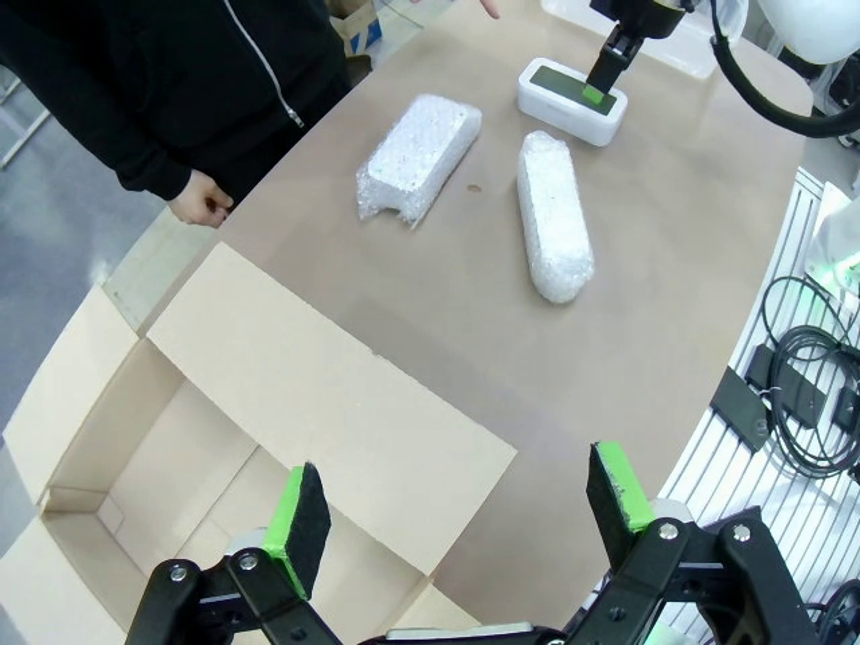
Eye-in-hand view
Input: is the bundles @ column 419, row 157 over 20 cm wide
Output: no
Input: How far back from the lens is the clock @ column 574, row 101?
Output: 53.3 cm
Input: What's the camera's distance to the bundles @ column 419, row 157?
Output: 51.7 cm
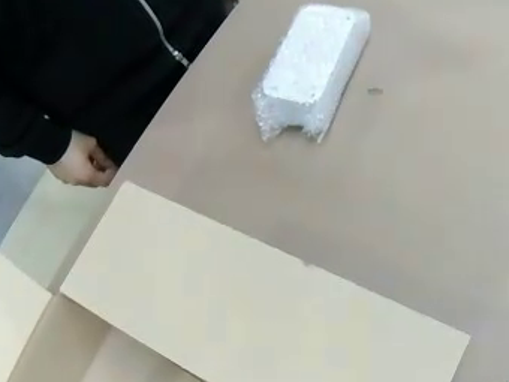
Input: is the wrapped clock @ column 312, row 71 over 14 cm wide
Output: no
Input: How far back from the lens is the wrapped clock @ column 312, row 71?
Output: 55.8 cm
